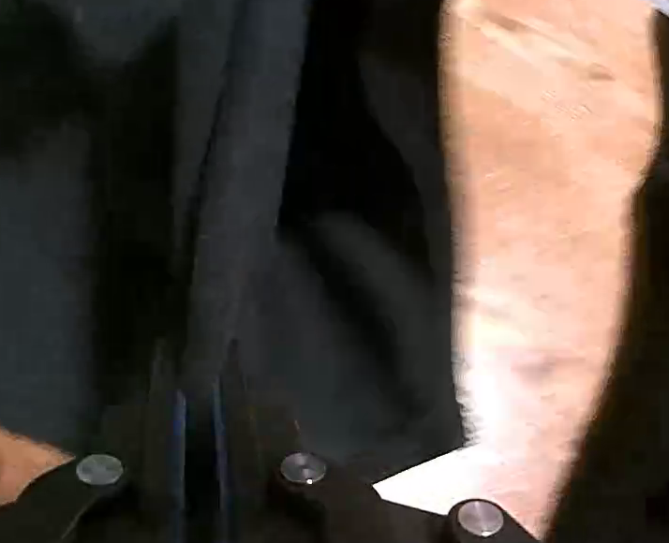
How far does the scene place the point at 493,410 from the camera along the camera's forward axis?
0.294 metres

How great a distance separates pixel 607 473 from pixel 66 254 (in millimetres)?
321

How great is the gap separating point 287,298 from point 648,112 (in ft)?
1.077

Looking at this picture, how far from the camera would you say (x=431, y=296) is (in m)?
0.283

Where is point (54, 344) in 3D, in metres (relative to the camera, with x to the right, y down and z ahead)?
(-0.137, 0.039, 0.263)

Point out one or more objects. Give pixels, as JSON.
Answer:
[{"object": "dark garment", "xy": [275, 77]}]

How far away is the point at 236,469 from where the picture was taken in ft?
0.273

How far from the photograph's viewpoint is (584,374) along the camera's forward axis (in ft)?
1.015

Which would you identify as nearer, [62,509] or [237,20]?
[62,509]

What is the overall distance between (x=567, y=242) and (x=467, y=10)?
194 mm

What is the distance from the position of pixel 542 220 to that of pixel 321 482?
11.82 inches

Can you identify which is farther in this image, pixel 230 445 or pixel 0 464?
pixel 0 464

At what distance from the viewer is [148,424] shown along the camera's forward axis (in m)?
0.089

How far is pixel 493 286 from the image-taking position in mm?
321

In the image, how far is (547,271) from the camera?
330mm

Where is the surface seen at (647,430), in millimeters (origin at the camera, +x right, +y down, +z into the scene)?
(185, 93, 290)

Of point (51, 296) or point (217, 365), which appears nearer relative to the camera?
point (217, 365)

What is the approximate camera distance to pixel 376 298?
0.911 ft
